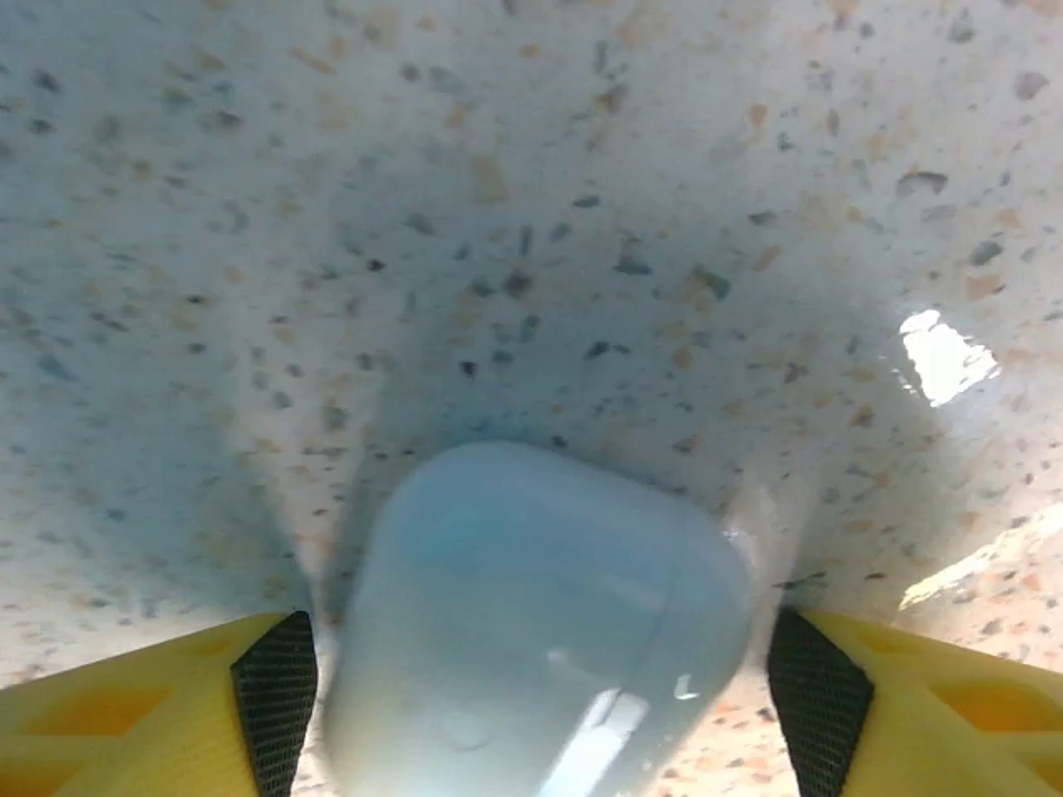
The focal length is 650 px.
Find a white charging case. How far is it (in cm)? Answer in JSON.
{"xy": [540, 631], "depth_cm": 7.7}
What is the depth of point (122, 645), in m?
0.10
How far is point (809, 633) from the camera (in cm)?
8.2
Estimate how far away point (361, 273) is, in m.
0.07
